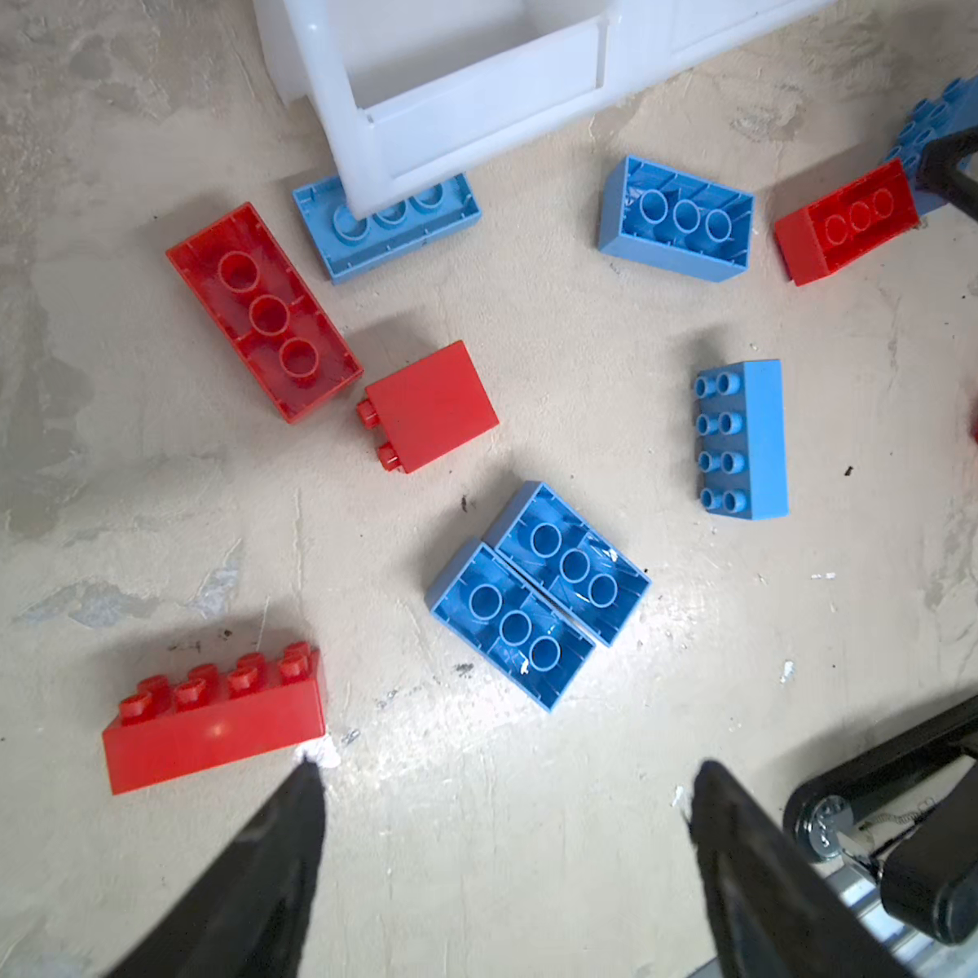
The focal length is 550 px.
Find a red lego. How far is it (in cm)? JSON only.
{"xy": [236, 270], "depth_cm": 18.9}
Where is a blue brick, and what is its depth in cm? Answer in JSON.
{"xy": [660, 201], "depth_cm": 23.0}
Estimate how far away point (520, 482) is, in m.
0.237
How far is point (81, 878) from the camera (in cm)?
19.4
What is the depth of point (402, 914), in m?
0.226
